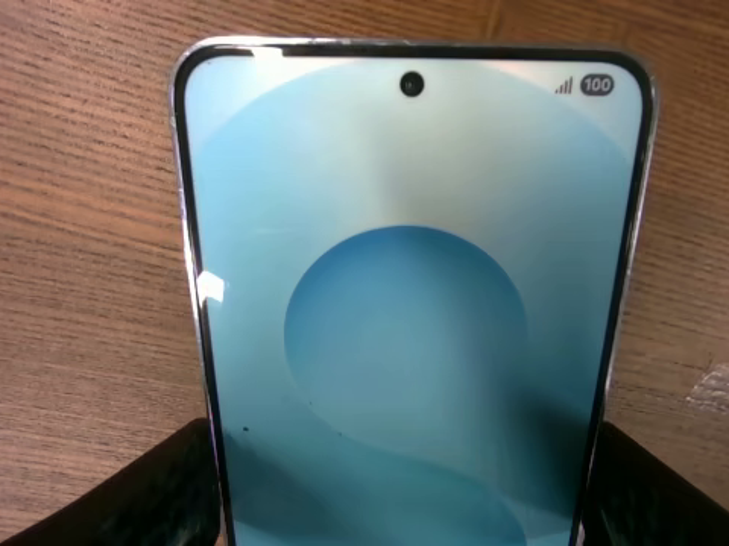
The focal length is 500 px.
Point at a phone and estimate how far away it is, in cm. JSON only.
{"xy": [413, 173], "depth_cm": 7.4}
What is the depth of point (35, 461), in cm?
14.7
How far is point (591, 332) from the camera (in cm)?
8.2
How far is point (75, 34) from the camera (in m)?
0.127
